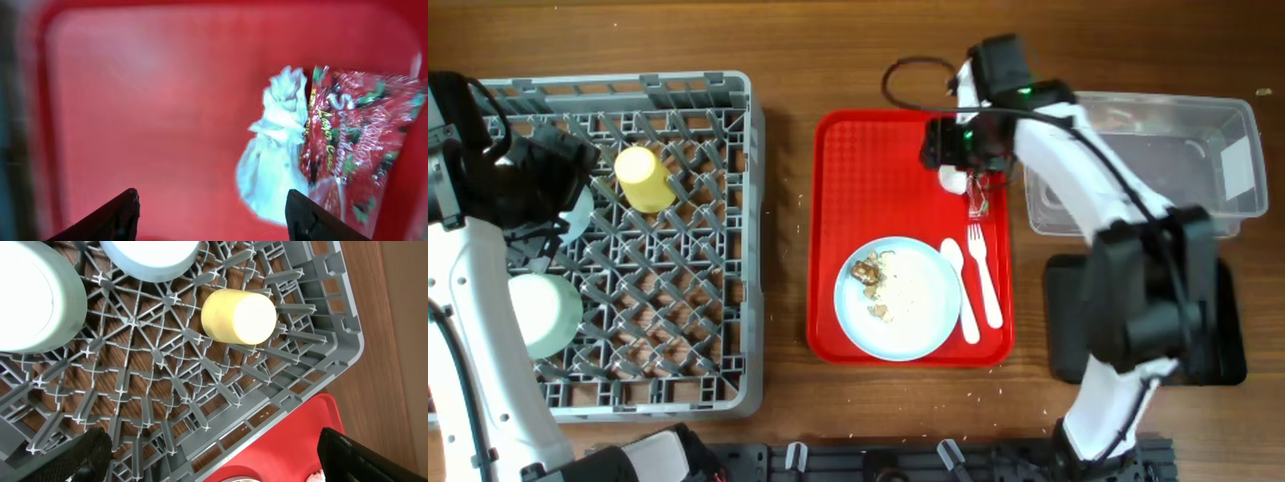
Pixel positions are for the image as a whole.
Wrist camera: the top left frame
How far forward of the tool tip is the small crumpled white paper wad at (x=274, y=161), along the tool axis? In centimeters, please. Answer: Looks like 2.2cm.
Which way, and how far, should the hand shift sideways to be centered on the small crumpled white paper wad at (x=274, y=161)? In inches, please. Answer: Should be 1.3in to the right.
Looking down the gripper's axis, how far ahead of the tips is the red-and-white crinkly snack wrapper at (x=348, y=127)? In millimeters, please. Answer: 36mm along the approach axis.
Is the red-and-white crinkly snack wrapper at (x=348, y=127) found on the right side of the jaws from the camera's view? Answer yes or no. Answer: Yes
